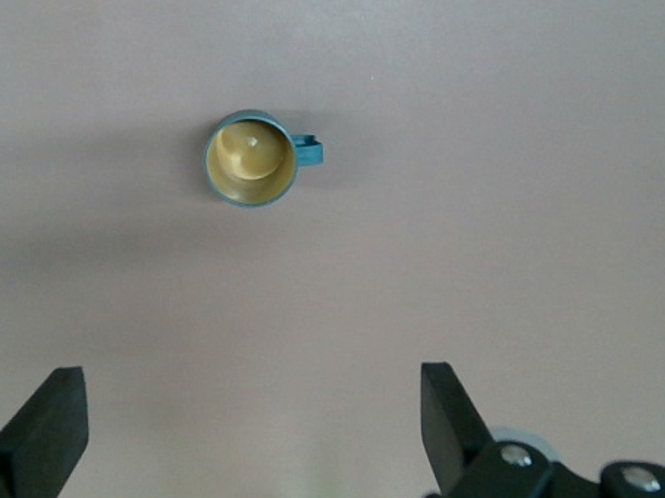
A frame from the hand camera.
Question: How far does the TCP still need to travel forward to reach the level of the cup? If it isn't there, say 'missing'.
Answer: About 16.9 inches.

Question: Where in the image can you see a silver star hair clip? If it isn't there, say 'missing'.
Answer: missing

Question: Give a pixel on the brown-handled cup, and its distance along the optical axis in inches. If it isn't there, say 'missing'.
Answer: missing

